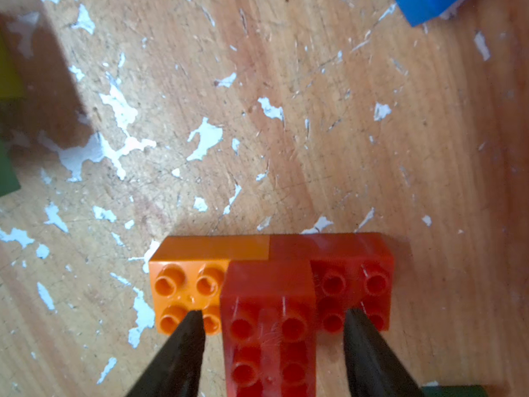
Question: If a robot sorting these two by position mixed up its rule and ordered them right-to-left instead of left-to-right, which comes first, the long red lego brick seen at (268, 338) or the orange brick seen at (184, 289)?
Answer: the long red lego brick

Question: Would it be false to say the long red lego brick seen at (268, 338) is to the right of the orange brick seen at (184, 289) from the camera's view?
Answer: no

